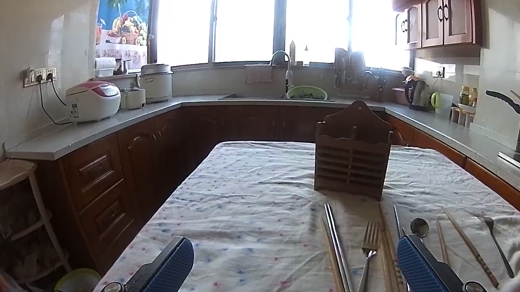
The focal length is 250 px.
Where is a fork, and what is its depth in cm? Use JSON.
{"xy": [370, 240], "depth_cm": 35.0}
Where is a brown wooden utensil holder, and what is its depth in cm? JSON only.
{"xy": [353, 139], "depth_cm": 45.2}
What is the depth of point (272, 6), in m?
2.002
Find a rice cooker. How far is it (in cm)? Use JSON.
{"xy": [91, 99], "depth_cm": 90.7}
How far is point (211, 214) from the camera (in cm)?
40.7
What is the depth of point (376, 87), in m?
1.885
